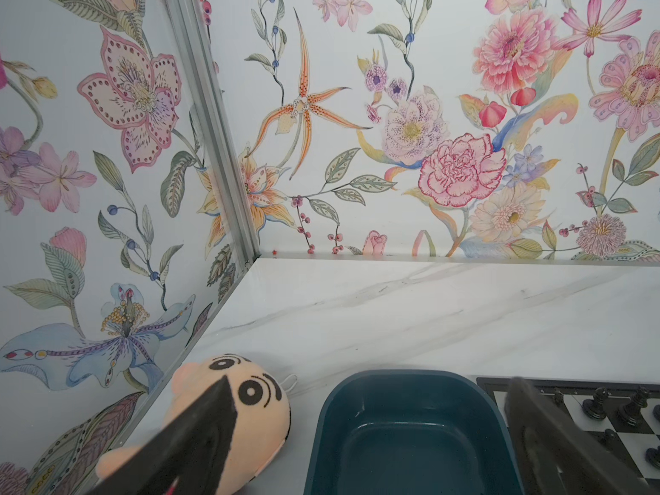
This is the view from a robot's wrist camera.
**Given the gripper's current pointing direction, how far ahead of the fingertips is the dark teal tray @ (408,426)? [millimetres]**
125 millimetres

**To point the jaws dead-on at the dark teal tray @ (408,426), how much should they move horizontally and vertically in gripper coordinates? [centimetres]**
4.2 centimetres right, 22.3 centimetres down

